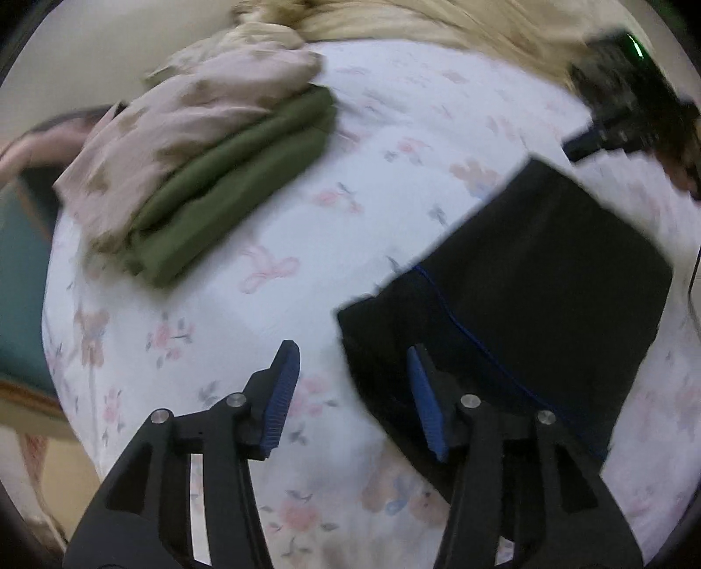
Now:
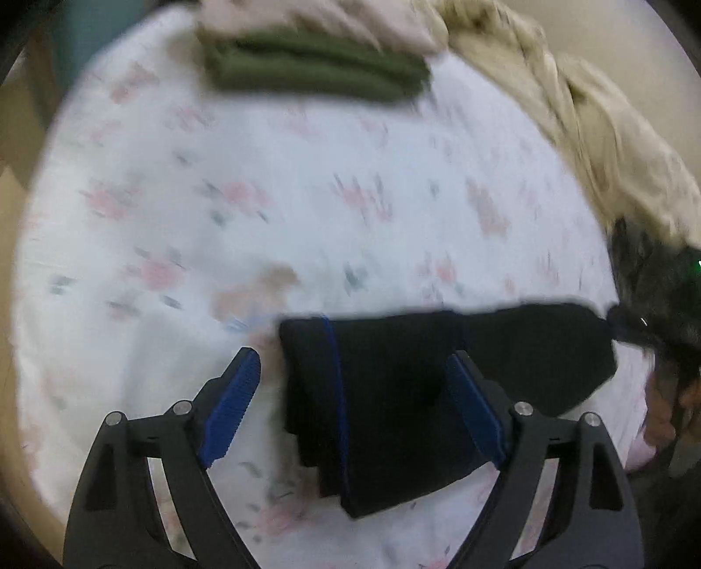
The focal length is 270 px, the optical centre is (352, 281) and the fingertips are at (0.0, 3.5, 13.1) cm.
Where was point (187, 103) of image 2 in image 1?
[151, 323]
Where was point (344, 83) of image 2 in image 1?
[268, 177]
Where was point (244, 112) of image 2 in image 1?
[207, 292]
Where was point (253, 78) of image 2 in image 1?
[185, 248]
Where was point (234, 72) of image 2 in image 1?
[162, 262]
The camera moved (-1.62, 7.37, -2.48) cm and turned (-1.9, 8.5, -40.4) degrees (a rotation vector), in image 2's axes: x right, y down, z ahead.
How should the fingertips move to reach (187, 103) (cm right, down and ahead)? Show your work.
In image 1: (151, 323)
Lens distortion: too large to triangulate
Depth by eye ~ 17.9 cm
Right of the camera ~ -15.8 cm
Down from the camera ~ -17.1 cm
Offset = (right, down, depth) - fingertips = (-15.8, -17.1, 17.9) - (0.0, 3.5, 13.1) = (-15.8, -20.6, 4.8) cm
Between the fingers? no
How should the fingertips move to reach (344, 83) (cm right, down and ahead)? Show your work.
In image 1: (268, 177)
Lens distortion: too large to triangulate
Depth by eye ~ 23.3 cm
Right of the camera ~ -0.9 cm
Down from the camera ~ -21.4 cm
Offset = (right, down, depth) - fingertips = (-0.9, -21.4, 23.3) - (0.0, 3.5, 13.1) = (-0.9, -24.9, 10.2) cm
Between the fingers? no
